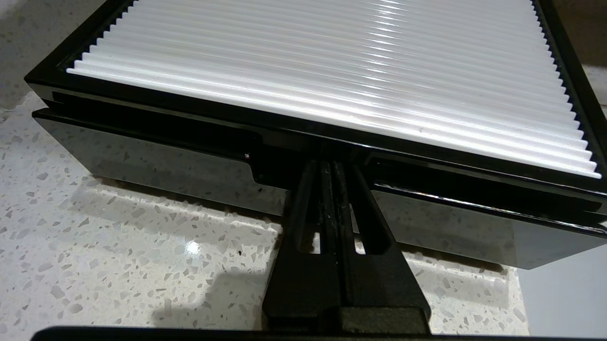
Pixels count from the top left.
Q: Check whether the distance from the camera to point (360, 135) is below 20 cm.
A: Yep
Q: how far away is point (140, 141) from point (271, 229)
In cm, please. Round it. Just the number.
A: 7
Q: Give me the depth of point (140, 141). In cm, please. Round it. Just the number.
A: 12
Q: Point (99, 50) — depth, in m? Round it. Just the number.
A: 0.12
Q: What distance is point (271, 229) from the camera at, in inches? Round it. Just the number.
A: 6
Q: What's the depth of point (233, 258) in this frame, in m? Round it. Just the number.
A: 0.15
